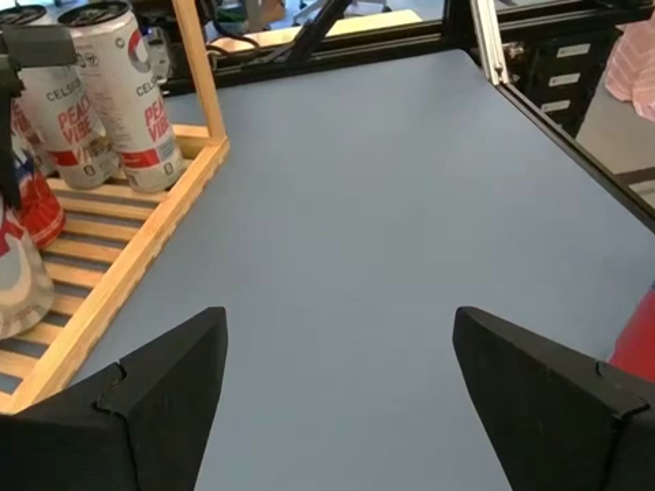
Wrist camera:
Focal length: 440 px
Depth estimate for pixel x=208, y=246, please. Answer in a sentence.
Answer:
Its depth is about 14.2 inches.
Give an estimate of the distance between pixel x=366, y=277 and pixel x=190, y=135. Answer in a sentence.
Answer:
They're about 9.4 inches apart.
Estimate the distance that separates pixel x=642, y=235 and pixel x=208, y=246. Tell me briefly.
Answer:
Around 13.3 inches, point to point.
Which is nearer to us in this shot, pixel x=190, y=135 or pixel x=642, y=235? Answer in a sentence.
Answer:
Pixel x=642, y=235 is nearer.
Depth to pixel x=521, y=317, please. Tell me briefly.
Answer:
Approximately 11.9 inches.
